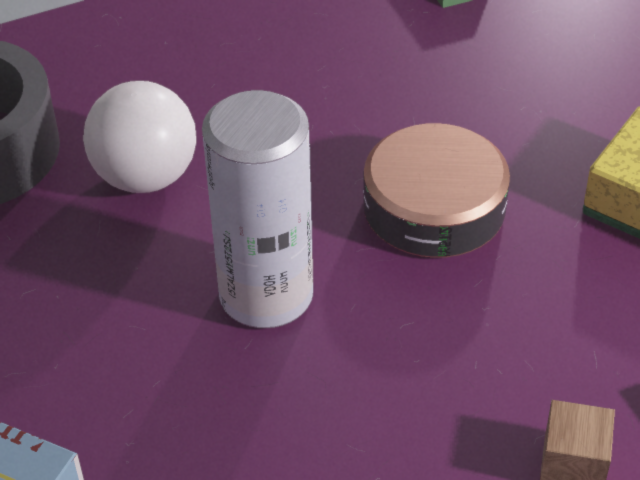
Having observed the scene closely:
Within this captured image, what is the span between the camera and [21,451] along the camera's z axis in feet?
1.797

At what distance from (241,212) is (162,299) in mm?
110

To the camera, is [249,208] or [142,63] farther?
[142,63]

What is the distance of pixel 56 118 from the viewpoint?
88.3 cm

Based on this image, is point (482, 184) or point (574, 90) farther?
point (574, 90)

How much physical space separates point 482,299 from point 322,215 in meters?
0.113

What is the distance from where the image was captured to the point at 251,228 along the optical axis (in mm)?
698

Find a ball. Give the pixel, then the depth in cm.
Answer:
[139, 136], 78.8 cm

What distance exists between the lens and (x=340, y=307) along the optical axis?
771 mm

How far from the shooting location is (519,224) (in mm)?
813

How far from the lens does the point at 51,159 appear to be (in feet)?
2.786

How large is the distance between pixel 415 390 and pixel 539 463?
0.077 m

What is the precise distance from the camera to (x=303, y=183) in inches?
27.33

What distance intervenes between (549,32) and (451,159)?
0.183 metres

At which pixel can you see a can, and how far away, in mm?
[435,190], 784 mm

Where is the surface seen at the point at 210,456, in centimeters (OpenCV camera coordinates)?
(-5.6, 11.1, 70.4)

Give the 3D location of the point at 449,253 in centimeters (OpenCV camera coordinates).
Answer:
(7.5, 0.8, 78.9)

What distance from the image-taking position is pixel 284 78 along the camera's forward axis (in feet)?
2.977

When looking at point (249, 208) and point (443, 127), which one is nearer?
point (249, 208)
